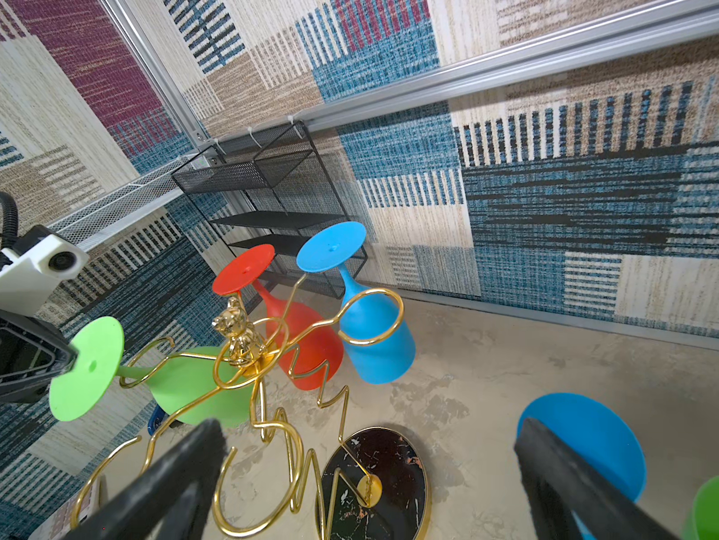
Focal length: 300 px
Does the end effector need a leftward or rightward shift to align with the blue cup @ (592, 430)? Right
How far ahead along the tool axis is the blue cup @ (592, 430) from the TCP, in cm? Approx. 11.1 cm
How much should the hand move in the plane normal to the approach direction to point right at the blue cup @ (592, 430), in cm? Right: 19.4 cm, down: 14.8 cm
